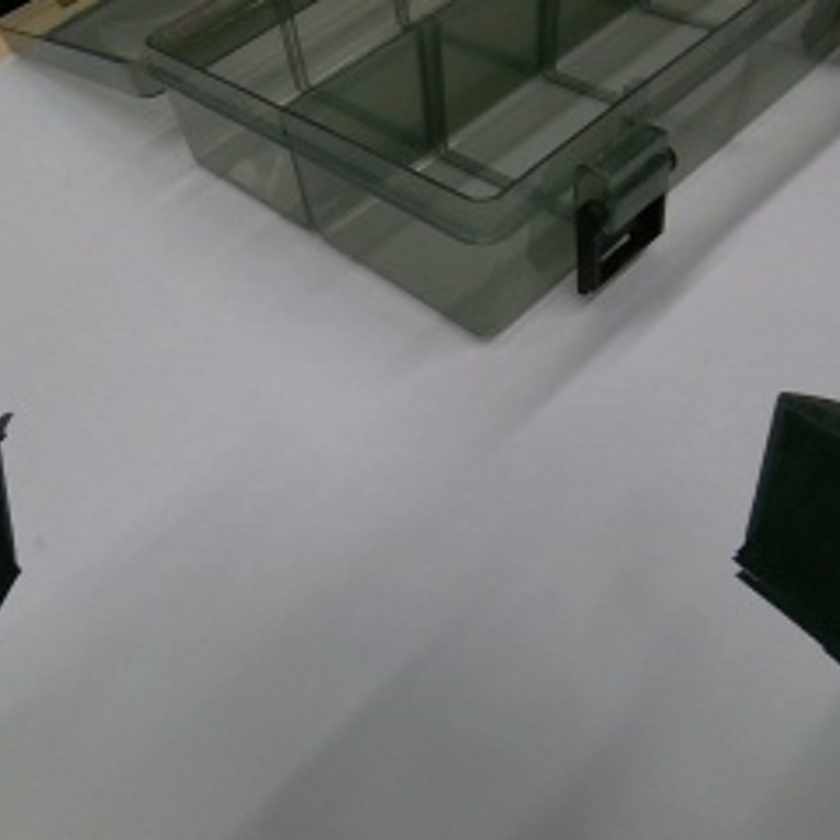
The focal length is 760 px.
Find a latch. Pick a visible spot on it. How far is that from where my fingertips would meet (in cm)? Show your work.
Where the fingertips would meet: at (392, 433), depth ~ 11.2 cm
Latch: at (628, 180), depth ~ 15.9 cm
Forward = object depth - fingertip depth = 15.9 - 11.2 = 4.7 cm
Right of the fingertips ~ 5.4 cm
Down from the fingertips ~ -5.2 cm
Straight-line distance = sqrt(forward**2 + right**2 + down**2) = sqrt(4.7**2 + 5.4**2 + (-5.2)**2) = 8.8 cm
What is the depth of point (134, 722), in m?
0.140
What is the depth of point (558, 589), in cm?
14.0
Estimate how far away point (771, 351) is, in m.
0.162
